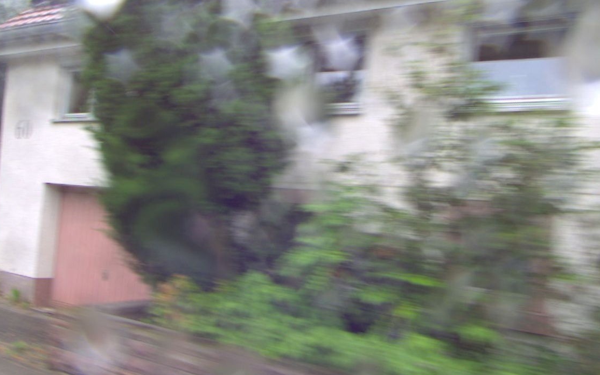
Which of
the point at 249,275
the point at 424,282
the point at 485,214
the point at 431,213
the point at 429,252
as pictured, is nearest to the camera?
the point at 424,282

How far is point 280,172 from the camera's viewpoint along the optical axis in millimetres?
4836

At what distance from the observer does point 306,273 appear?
14.2 feet

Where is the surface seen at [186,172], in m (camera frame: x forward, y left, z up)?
(4.43, 0.96, 0.12)

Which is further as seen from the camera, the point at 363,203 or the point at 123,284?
the point at 123,284

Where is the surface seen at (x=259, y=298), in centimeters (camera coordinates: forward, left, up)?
(408, 32, -83)

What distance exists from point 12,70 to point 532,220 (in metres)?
8.46

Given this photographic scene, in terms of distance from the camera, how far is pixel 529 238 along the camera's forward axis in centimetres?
356

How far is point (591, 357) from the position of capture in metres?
3.77

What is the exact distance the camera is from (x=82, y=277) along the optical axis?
26.3 feet

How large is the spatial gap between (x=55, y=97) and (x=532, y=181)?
285 inches

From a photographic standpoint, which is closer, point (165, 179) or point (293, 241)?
point (165, 179)

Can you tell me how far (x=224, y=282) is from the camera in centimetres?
492

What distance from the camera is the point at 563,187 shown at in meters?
3.97

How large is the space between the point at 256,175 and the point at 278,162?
219 mm

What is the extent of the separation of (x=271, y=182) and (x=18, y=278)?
595 cm

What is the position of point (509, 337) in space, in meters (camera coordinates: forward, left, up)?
(4.61, -1.79, -1.25)

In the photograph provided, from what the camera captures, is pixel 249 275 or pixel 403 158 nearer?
pixel 403 158

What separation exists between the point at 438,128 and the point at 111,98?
2761 mm

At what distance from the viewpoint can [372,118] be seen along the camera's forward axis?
19.1 ft

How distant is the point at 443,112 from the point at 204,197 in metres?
2.12

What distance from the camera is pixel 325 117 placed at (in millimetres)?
6065

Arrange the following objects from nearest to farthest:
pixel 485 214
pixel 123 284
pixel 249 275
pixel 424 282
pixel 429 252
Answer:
pixel 424 282 → pixel 429 252 → pixel 485 214 → pixel 249 275 → pixel 123 284
